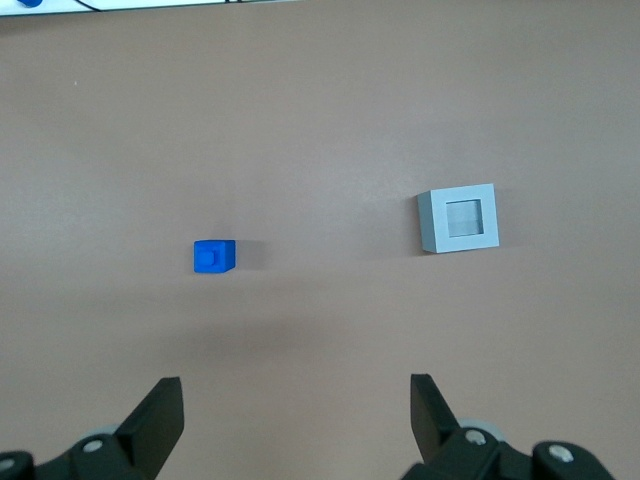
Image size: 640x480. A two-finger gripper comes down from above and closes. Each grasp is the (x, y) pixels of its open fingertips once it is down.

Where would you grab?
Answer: [[189, 257], [240, 251]]

